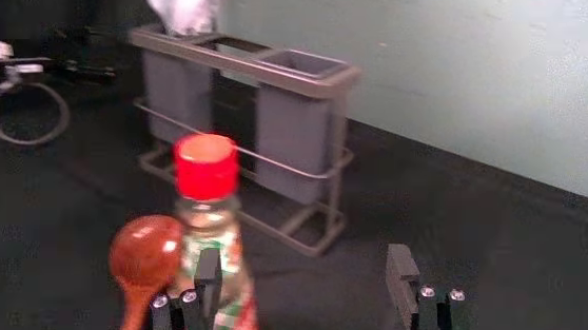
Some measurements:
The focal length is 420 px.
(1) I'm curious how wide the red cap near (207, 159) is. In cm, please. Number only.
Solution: 3.1
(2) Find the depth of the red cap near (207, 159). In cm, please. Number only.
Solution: 20.6
